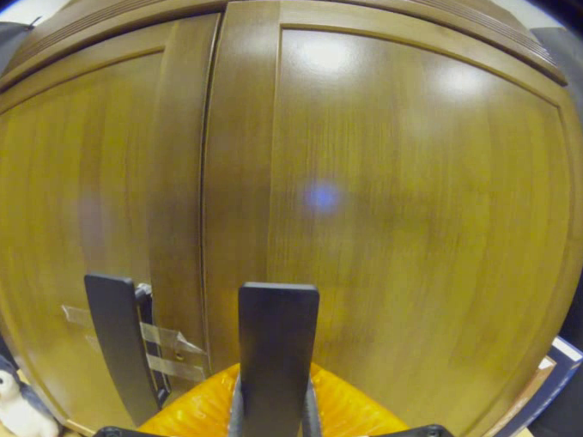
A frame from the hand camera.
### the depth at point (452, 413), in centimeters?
15.2 cm

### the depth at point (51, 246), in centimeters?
14.3 cm

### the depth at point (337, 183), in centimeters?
13.7 cm

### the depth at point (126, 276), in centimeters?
14.5 cm

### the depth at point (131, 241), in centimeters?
14.3 cm

